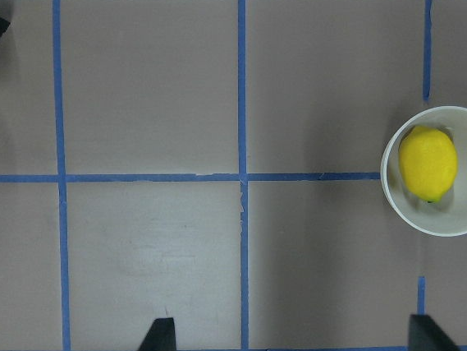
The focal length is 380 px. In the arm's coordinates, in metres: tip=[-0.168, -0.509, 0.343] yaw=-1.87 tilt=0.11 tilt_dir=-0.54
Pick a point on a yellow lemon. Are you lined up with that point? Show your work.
Yellow lemon: pixel (426, 153)
Where the gripper would land: (265, 228)
Error right in the image ≈ 0.192 m
Error up in the image ≈ 0.093 m
Image right, in the arm's axes = (cos(yaw), sin(yaw)) = (cos(-1.87), sin(-1.87)) = (-0.295, -0.956)
Image up, in the arm's axes = (-sin(yaw), cos(yaw)) = (0.956, -0.295)
Move = error right × image right + error up × image up = 0.192 × (-0.295, -0.956) + 0.093 × (0.956, -0.295) = (0.032, -0.211) m
New position = tip + move = (-0.168, -0.509) + (0.032, -0.211) = (-0.136, -0.720) m
Length of the move = √(0.032² + (-0.211)²) = 0.213 m
Lined up (within 0.02 m)? 0.213 ≥ 0.02, so no
